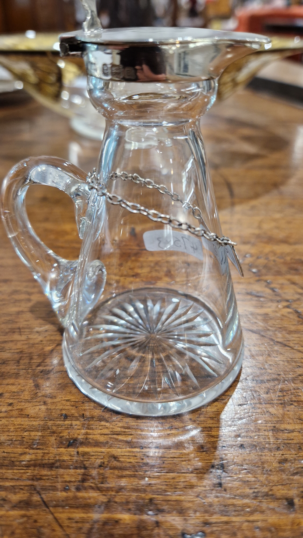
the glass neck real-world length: 39 mm.
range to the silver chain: 222 mm.
